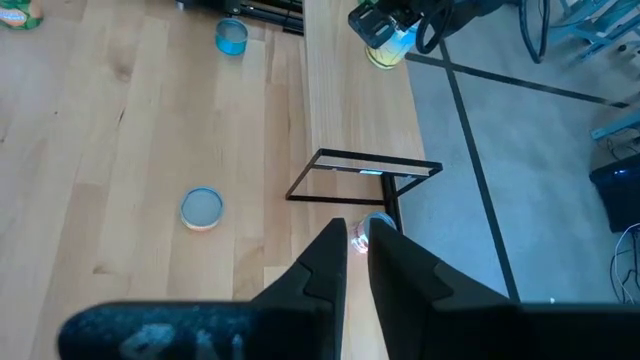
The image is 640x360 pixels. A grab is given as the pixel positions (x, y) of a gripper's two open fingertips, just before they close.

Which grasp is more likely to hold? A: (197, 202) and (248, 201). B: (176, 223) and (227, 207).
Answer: B

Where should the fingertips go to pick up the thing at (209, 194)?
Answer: [[173, 209], [228, 213]]

